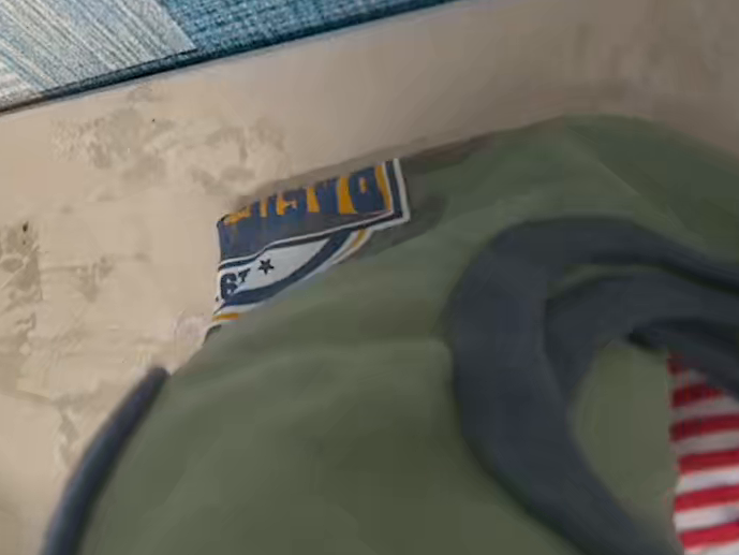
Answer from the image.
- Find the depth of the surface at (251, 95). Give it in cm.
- 40.5 cm.
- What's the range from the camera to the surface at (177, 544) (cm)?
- 15.6 cm.
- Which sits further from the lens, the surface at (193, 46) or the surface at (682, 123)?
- The surface at (193, 46).
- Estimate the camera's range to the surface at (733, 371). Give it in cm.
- 27.6 cm.
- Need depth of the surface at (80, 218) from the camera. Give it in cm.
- 42.5 cm.
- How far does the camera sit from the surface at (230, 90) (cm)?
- 41.0 cm.
